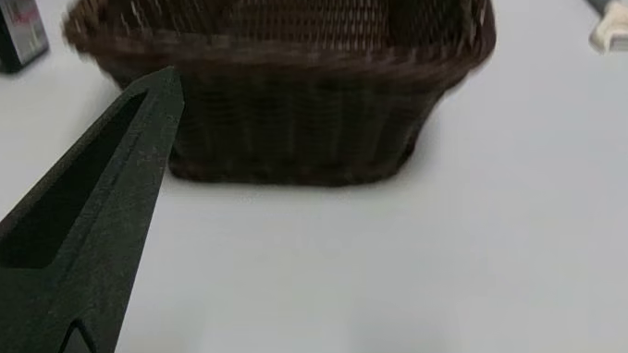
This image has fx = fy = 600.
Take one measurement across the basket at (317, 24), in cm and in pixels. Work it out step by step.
True size ≈ 20.4 cm
Edges: (69, 15), (494, 32)
Size in pixels = √((494 − 69)² + (32 − 15)²) = 425 px
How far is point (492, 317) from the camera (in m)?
0.282
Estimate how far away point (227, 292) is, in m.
0.288
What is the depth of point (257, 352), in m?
0.264
